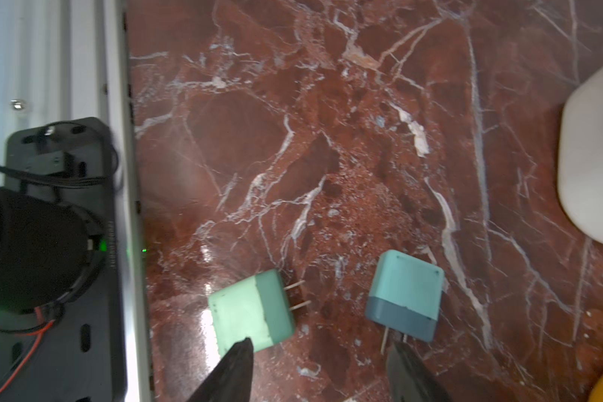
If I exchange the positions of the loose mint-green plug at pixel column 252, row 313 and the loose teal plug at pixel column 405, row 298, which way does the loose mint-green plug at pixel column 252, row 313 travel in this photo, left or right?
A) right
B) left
A)

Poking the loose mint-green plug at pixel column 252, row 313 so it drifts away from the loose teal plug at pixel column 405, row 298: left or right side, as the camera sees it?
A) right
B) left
A)

